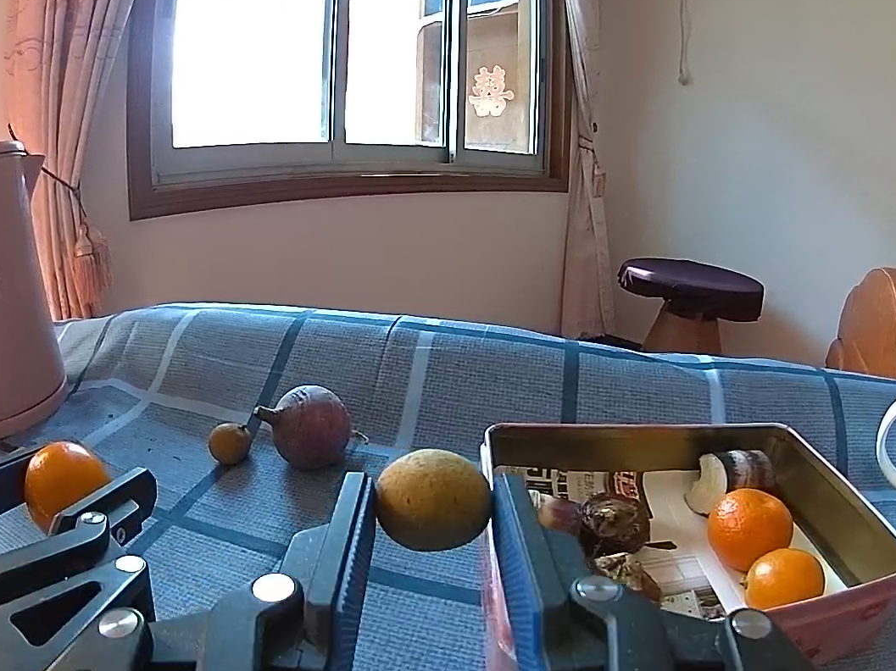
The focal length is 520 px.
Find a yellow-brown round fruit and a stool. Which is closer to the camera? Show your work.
Yellow-brown round fruit: pixel (434, 510), depth ~ 11.1 cm
Stool: pixel (691, 296), depth ~ 172.0 cm
Depths: 11.1 < 172.0
Closer: yellow-brown round fruit
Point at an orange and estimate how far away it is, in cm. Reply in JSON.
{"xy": [64, 480], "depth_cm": 13.7}
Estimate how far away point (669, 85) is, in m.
2.040
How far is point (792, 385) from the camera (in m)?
0.308
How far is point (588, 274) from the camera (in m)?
2.304
